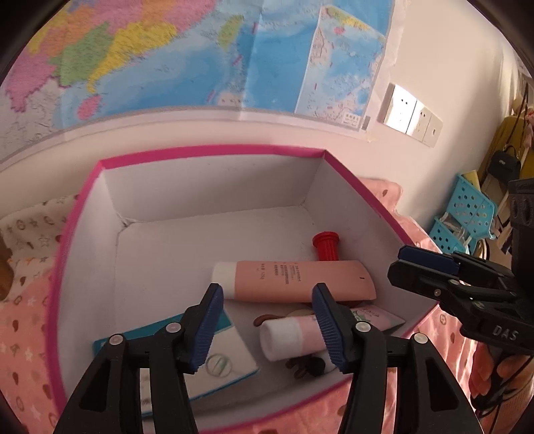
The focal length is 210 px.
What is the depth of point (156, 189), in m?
0.22
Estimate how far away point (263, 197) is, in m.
0.29
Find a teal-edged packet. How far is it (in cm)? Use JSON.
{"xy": [227, 361], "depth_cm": 12.5}
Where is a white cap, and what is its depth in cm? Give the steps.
Pixel: (225, 277)
Endpoints: (211, 278), (235, 280)
Apparent size = √((235 − 211)² + (280 − 278)²) = 24 px
Physical size ≈ 2.3 cm
Depth = focal length × physical size ÷ apparent size = 210 × 2.3 ÷ 24 = 20.1 cm
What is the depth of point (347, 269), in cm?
20.9
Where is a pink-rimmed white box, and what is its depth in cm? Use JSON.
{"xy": [214, 150], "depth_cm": 21.4}
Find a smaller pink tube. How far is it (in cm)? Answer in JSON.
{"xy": [290, 337], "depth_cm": 14.1}
